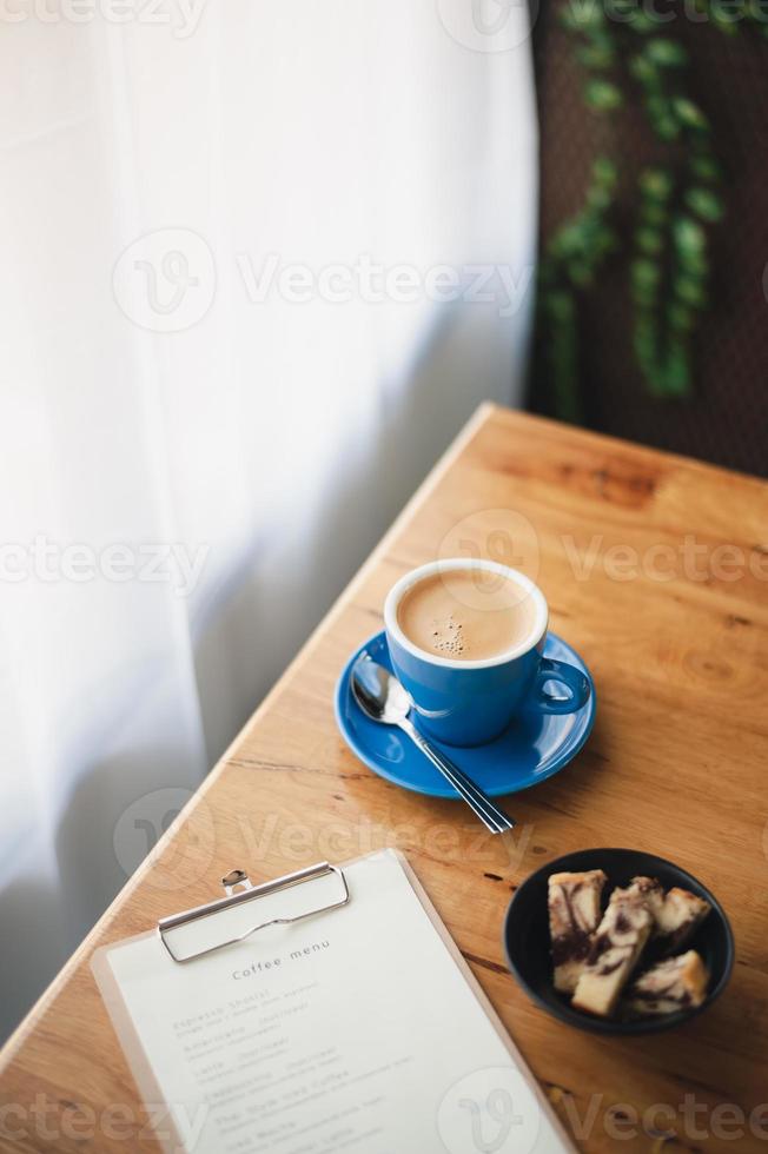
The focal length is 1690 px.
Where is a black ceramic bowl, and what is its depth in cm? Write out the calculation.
Location: (617, 873)
Edges: (504, 932), (733, 941)
Apparent size = √((733 − 504)² + (941 − 932)²) = 229 px
Actual size ≈ 11.6 cm
Distance from the camera = focal length × actual size / apparent size = 1690 × 11.6 / 229 = 85.6 cm
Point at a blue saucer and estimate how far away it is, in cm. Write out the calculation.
Location: (481, 762)
Edges: (342, 734), (584, 741)
Apparent size = √((584 − 342)² + (741 − 734)²) = 242 px
Actual size ≈ 14.0 cm
Distance from the camera = focal length × actual size / apparent size = 1690 × 14.0 / 242 = 97.8 cm
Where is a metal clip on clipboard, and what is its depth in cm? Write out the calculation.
Location: (245, 895)
Edges: (160, 935), (342, 874)
Apparent size = √((342 − 160)² + (935 − 874)²) = 192 px
Actual size ≈ 10.3 cm
Distance from the camera = focal length × actual size / apparent size = 1690 × 10.3 / 192 = 90.7 cm
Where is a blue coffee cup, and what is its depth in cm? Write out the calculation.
Location: (485, 680)
Edges: (384, 625), (580, 708)
Apparent size = √((580 − 384)² + (708 − 625)²) = 213 px
Actual size ≈ 12.0 cm
Distance from the camera = focal length × actual size / apparent size = 1690 × 12.0 / 213 = 95.2 cm
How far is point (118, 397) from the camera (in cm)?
101.9
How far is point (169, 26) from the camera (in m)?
0.984
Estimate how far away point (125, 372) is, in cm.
102.0
